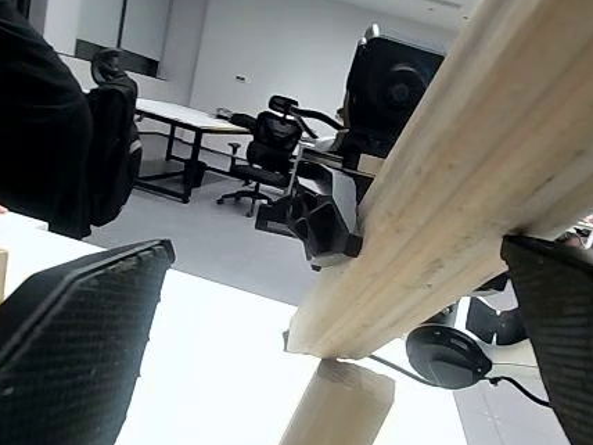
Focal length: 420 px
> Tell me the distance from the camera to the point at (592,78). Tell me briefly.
The camera is 2.4 in from the point at (592,78).
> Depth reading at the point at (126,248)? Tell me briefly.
Maybe 3.4 in.
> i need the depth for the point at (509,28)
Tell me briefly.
I'd estimate 2.6 in.
